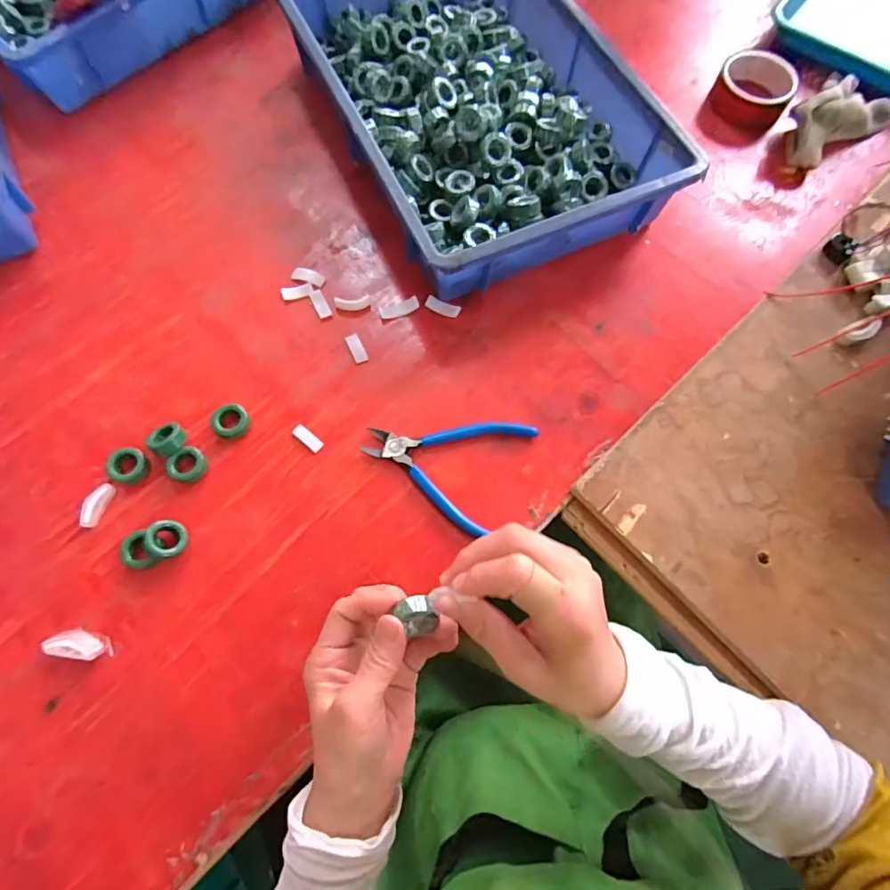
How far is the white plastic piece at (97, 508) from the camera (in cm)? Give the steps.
Edges: (108, 483), (81, 528)
Physical size ≈ 4.4 cm
Apparent size = √((108 - 81)² + (528 - 483)²) = 52 px
Focal length ≈ 510 px
Depth = focal length × physical size / apparent size = 510 × 4.4 / 52 = 43.2 cm
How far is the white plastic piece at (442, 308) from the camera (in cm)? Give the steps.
Edges: (425, 300), (459, 314)
Physical size ≈ 3.6 cm
Apparent size = √((459 - 425)² + (314 - 300)²) = 37 px
Depth = focal length × physical size / apparent size = 510 × 3.6 / 37 = 49.6 cm
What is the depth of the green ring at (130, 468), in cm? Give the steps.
Edges: (105, 466), (150, 466)
Physical size ≈ 3.9 cm
Apparent size = 150 - 105 = 45 px
Depth = focal length × physical size / apparent size = 510 × 3.9 / 45 = 44.2 cm
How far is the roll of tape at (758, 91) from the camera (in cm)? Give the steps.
Edges: (772, 52), (735, 127)
Physical size ≈ 9.7 cm
Apparent size = √((772 - 735)² + (127 - 52)²) = 84 px
Depth = focal length × physical size / apparent size = 510 × 9.7 / 84 = 58.9 cm
